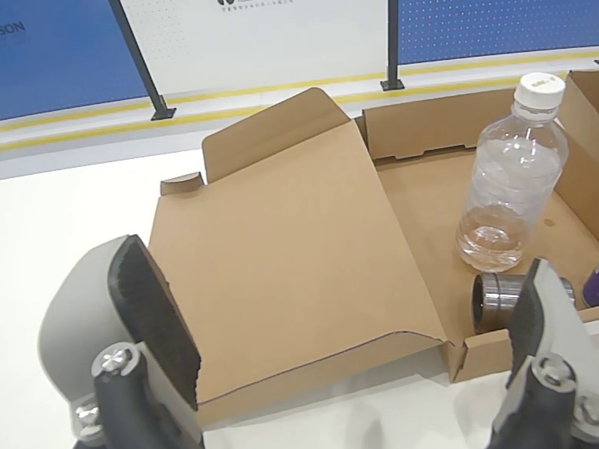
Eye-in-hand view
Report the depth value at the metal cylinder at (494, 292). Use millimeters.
297
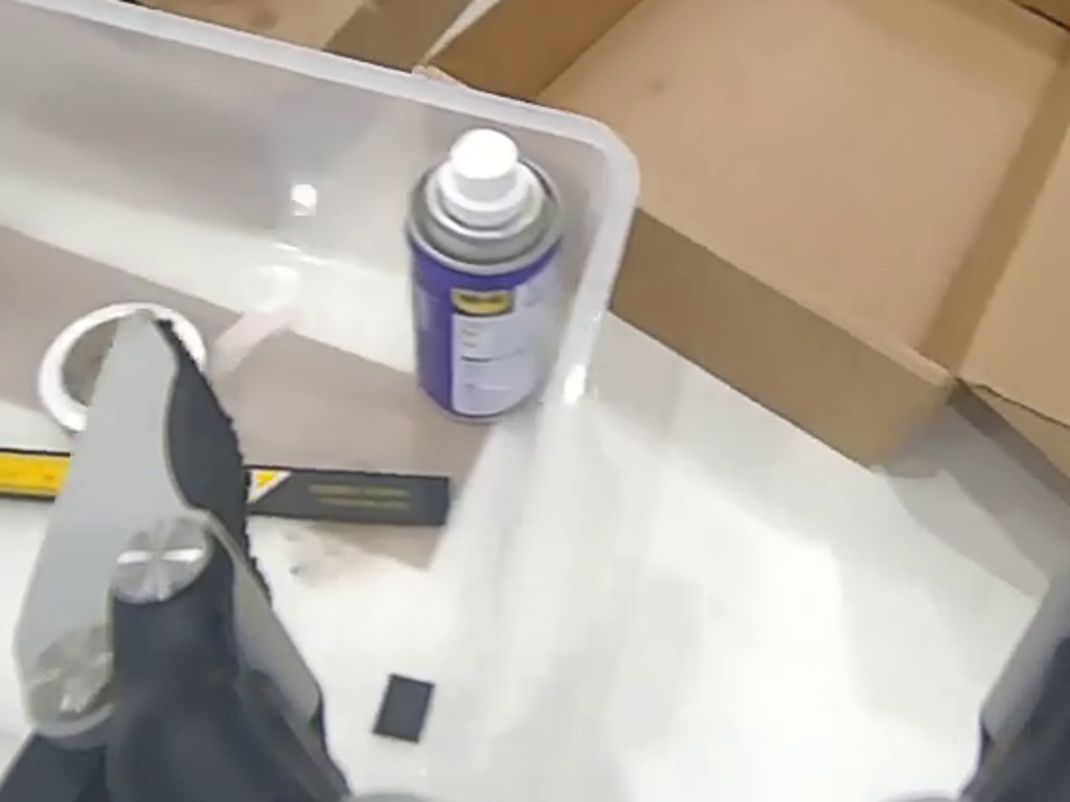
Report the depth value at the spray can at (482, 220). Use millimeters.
248
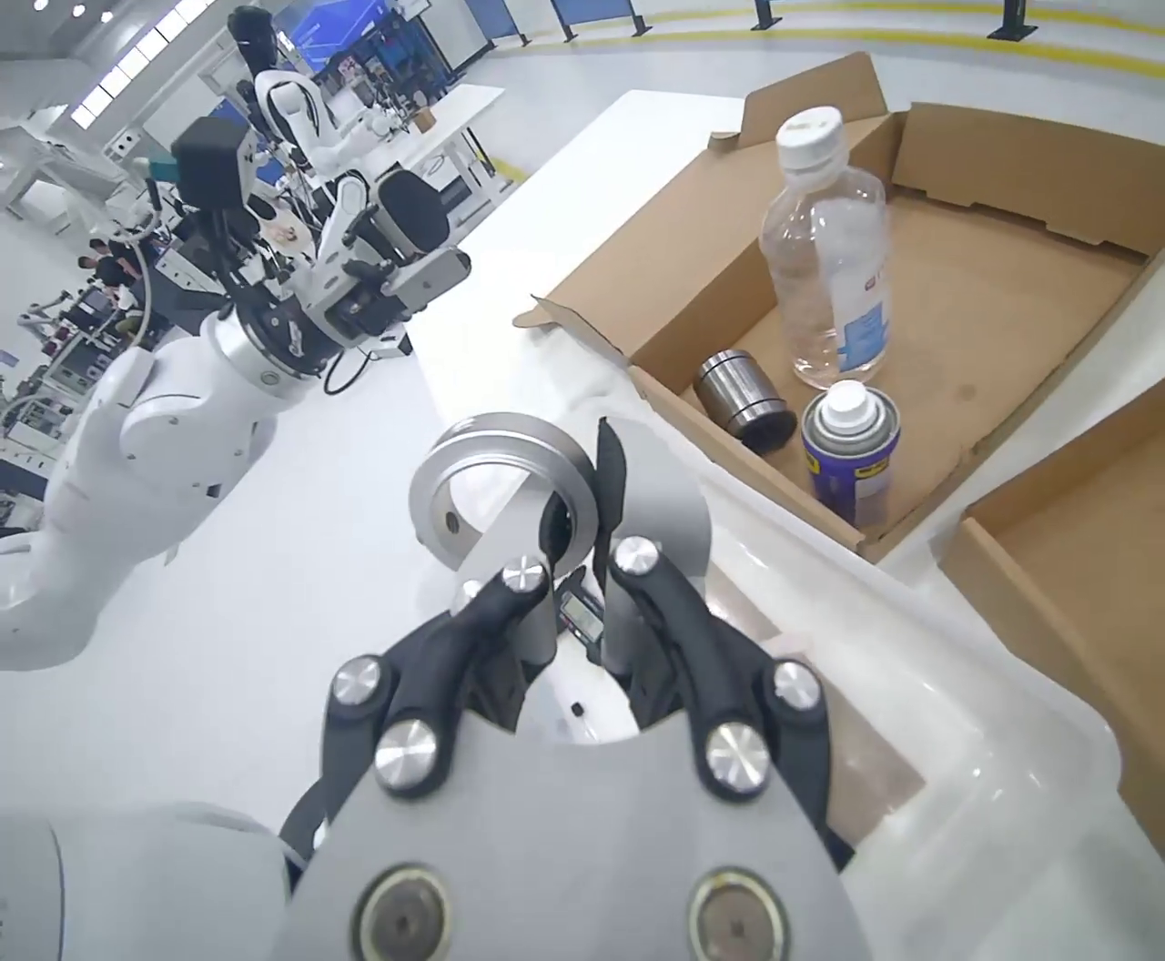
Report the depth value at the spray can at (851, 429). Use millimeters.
202
